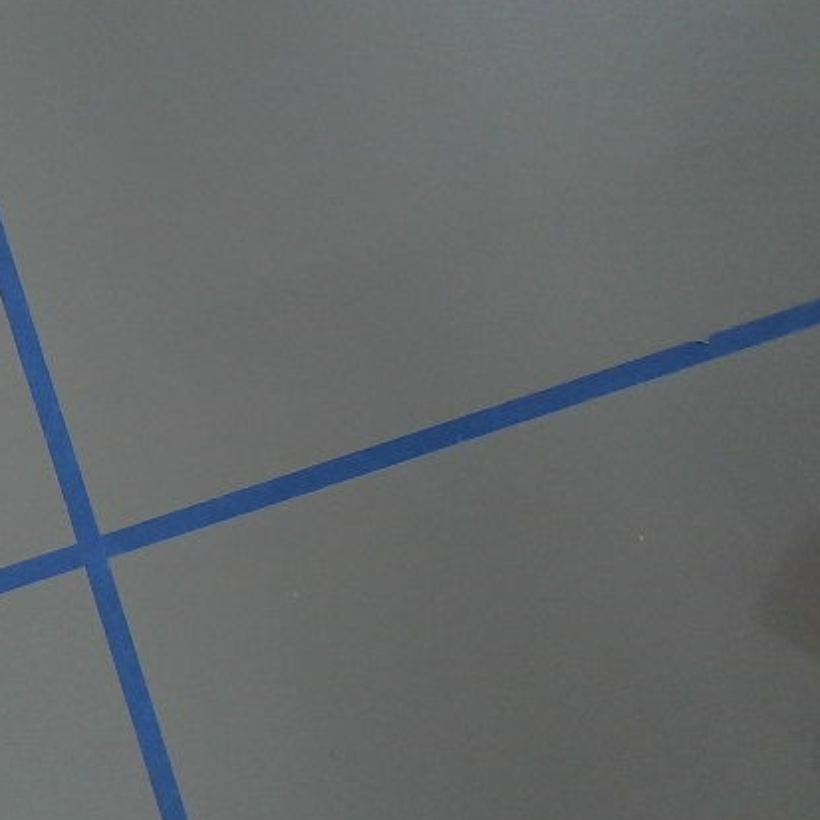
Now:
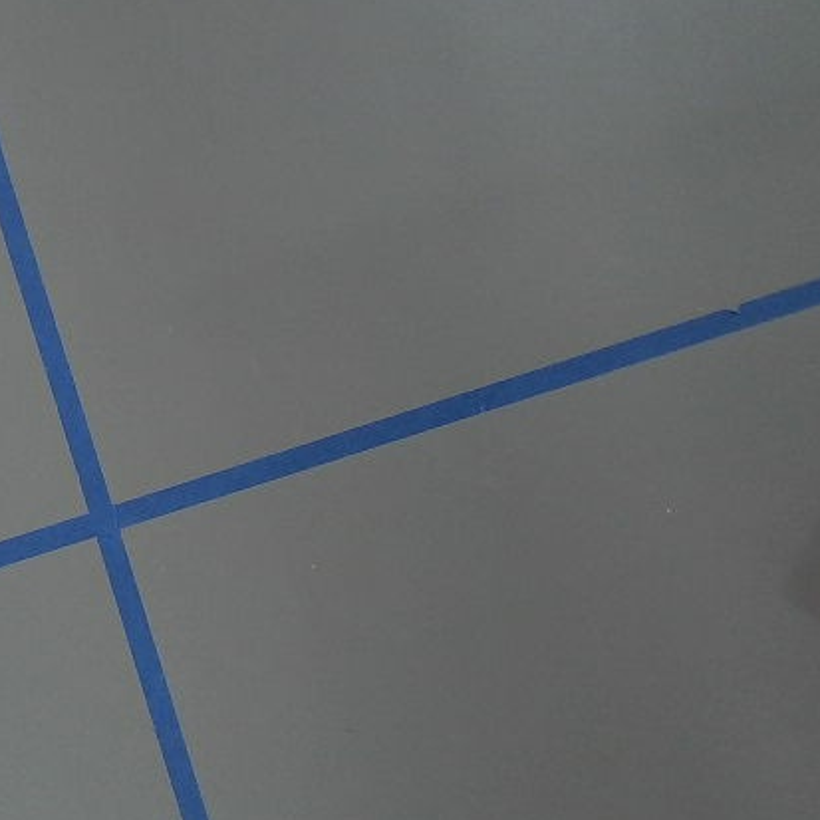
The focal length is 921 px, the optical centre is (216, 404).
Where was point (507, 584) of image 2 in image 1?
[486, 610]
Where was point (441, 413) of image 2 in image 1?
[419, 444]
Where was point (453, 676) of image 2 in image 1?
[434, 701]
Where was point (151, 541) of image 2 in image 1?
[138, 570]
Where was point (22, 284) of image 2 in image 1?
[12, 321]
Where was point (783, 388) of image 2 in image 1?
[752, 416]
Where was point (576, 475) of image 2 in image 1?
[552, 503]
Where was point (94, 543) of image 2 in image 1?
[82, 572]
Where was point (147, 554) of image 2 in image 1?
[134, 584]
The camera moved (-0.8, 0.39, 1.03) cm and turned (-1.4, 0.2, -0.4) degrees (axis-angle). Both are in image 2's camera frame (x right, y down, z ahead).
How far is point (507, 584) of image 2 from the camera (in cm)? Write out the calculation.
Same point in image 1: (486, 610)
Lens distortion: small
Corrected for the turn = (486, 610) rotated by (1.4, -0.2, 0.4) degrees = (480, 588)
Parallax in x = 480 - 507 = -27 px
Pixels from centre = 480 - 216 = 264 px
Depth = (focal length · move right - pixels from centre · move ahead) / parallax = (921 · (-0.8) - 264 · 1.03) / (-27) = (-736.8 - 271.92) / (-27) = -1008.72 / (-27) = 37.4 cm
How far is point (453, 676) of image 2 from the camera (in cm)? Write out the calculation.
Same point in image 1: (434, 701)
Lens distortion: small
Corrected for the turn = (434, 701) rotated by (1.4, -0.2, 0.4) degrees = (427, 678)
Parallax in x = 427 - 453 = -26 px
Pixels from centre = 427 - 216 = 211 px
Depth = (focal length · move right - pixels from centre · move ahead) / parallax = (921 · (-0.8) - 211 · 1.03) / (-26) = (-736.8 - 217.33) / (-26) = -954.13 / (-26) = 36.7 cm
